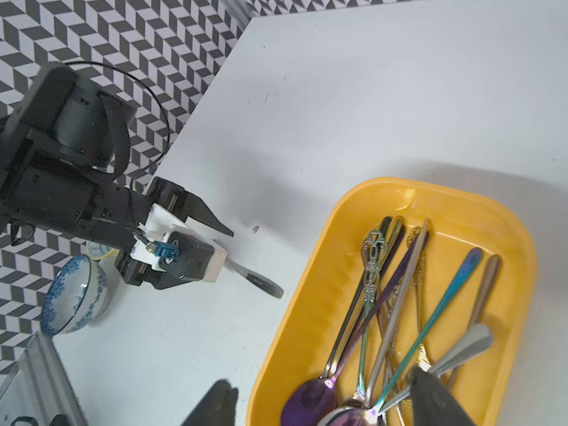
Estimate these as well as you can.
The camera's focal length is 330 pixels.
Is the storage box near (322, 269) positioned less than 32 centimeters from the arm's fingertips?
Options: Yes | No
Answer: Yes
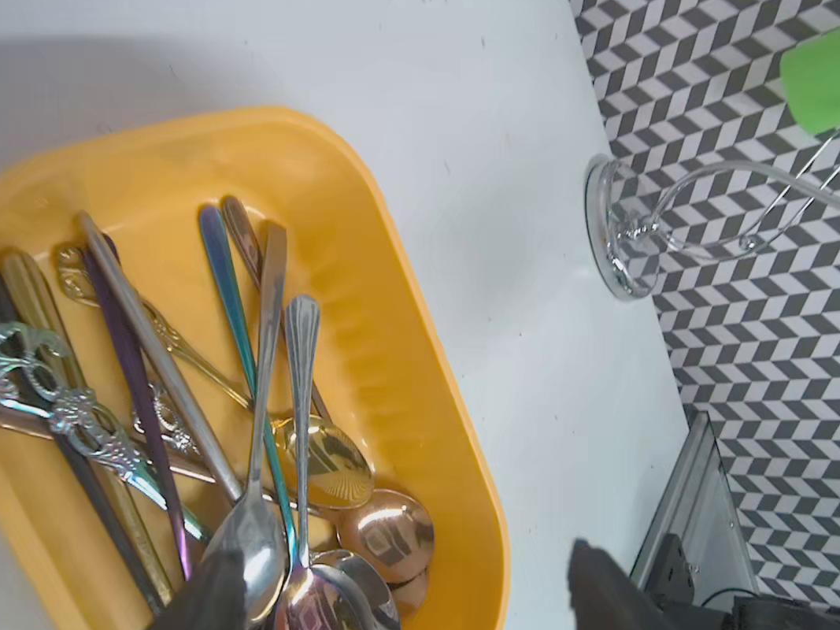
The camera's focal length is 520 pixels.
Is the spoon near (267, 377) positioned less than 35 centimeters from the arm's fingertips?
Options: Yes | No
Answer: Yes
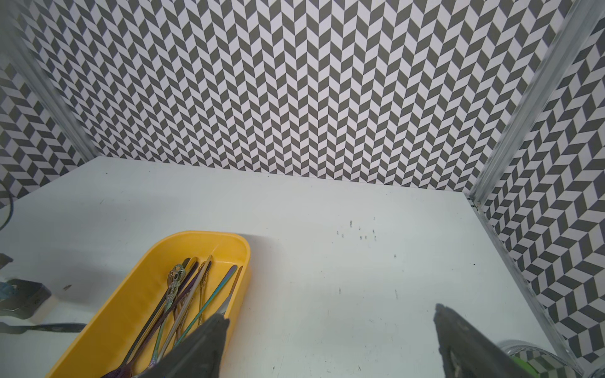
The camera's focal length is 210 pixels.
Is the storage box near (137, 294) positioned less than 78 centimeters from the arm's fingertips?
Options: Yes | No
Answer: Yes
